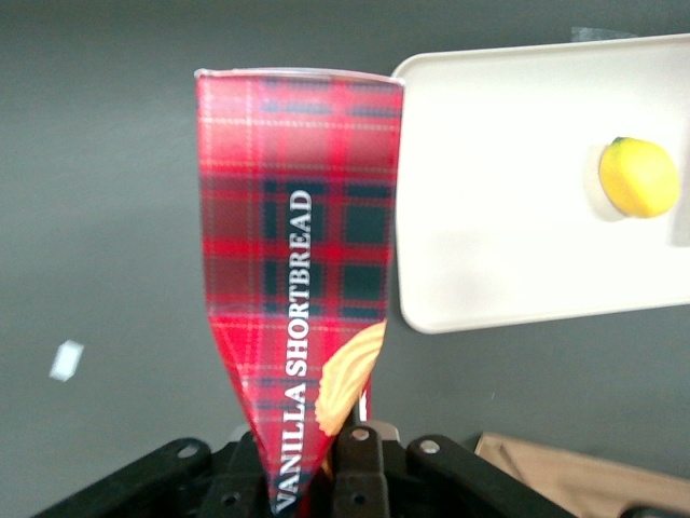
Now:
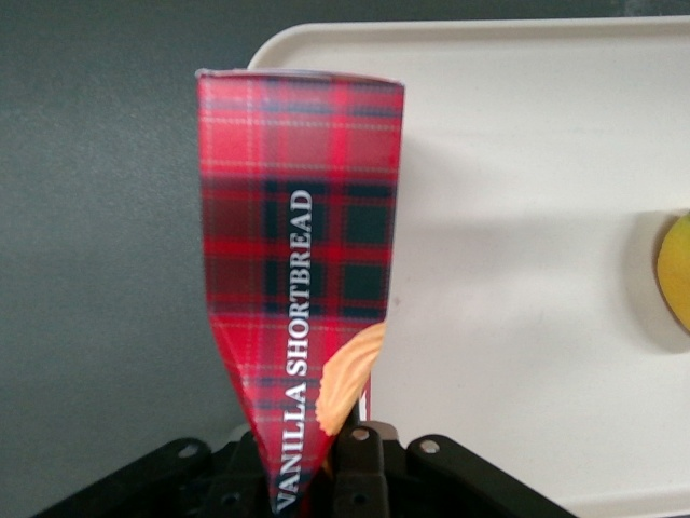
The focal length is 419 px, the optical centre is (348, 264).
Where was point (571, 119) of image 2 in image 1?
[553, 94]
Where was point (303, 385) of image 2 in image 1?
moved
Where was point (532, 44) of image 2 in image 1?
[531, 55]
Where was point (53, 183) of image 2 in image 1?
hidden
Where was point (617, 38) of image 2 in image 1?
[576, 50]
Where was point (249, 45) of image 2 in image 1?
[388, 63]
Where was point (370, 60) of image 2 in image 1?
[448, 68]
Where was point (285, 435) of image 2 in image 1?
moved
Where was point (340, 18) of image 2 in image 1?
[433, 47]
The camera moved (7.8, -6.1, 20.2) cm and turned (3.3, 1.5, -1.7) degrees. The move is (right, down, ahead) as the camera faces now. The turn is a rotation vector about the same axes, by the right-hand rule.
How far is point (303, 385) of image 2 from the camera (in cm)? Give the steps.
Match in image 1: it moved, so can't triangulate
Depth by eye: about 8.3 cm
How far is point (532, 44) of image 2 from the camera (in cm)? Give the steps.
Match in image 1: (531, 55)
Lens distortion: small
Without the rotation = (531, 55) rotated by (-3.3, -1.5, 1.7) degrees = (519, 91)
Shift in y = 91 - 44 = 47 px
Pixels from centre = 91 - 264 = -173 px
Depth = (focal length * move down - pixels from centre * move ahead) / shift = (419 * (-6.1) - (-173) * 20.2) / 47 = (-2555.9 - (-3494.6)) / 47 = 938.7 / 47 = 20.0 cm
